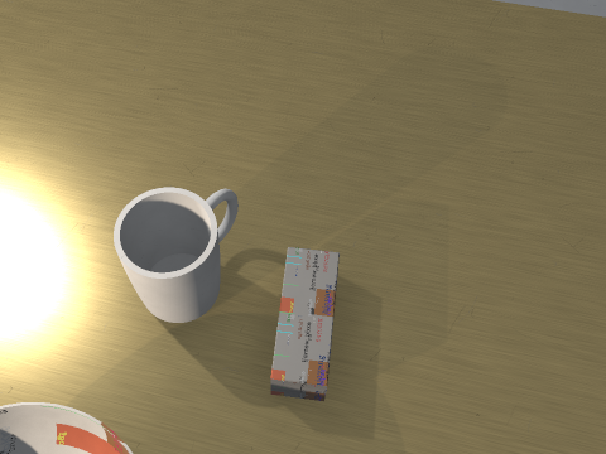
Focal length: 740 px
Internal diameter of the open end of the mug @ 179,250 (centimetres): 7.3
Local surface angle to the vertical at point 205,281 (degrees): 2
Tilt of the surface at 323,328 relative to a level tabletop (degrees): 0
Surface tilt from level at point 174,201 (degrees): 89
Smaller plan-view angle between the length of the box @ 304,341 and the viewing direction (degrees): 3
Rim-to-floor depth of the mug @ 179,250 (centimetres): 10.1
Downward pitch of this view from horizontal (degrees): 61
